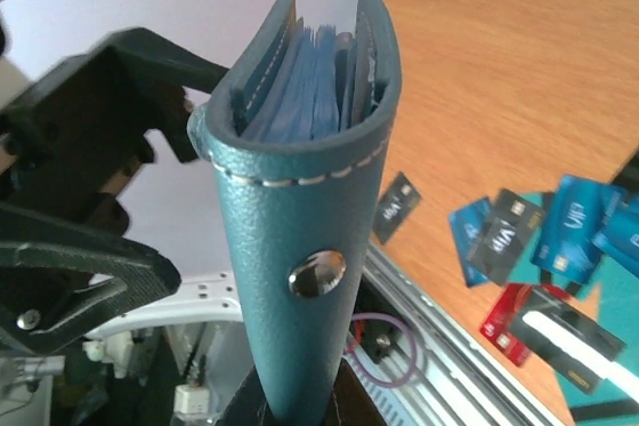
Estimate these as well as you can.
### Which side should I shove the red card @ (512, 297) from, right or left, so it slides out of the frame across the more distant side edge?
Right.

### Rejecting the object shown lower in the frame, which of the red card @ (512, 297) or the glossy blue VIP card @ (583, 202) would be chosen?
The glossy blue VIP card.

